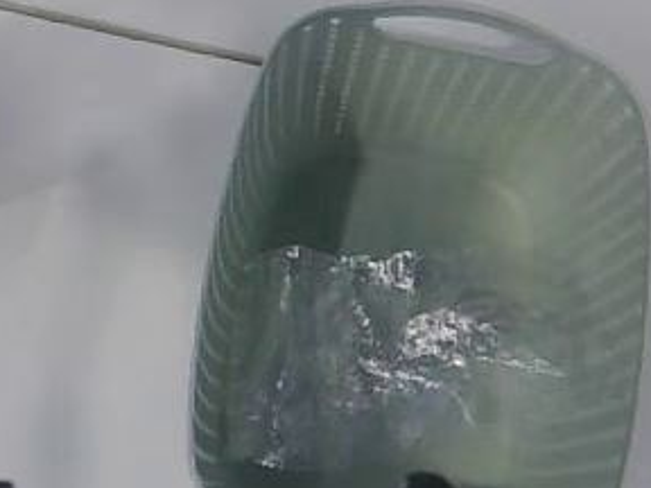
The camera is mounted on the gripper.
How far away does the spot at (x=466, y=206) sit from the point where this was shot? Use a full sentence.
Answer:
In camera coordinates, the spot at (x=466, y=206) has a depth of 51 cm.
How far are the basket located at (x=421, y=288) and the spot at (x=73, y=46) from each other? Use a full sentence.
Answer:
The distance of the basket located at (x=421, y=288) from the spot at (x=73, y=46) is about 20 cm.
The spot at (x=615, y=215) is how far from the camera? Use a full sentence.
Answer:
The camera is separated from the spot at (x=615, y=215) by 44 cm.
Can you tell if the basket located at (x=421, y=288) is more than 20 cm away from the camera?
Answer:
Yes
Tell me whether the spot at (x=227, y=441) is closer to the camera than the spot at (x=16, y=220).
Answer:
Yes
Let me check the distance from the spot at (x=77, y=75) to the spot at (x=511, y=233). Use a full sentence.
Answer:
Measured point to point, the spot at (x=77, y=75) and the spot at (x=511, y=233) are 21 cm apart.
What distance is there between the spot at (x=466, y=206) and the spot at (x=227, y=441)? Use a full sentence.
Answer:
The estimated distance from the spot at (x=227, y=441) to the spot at (x=466, y=206) is 16 cm.
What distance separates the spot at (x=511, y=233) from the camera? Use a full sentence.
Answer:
The camera sees the spot at (x=511, y=233) at a depth of 50 cm.
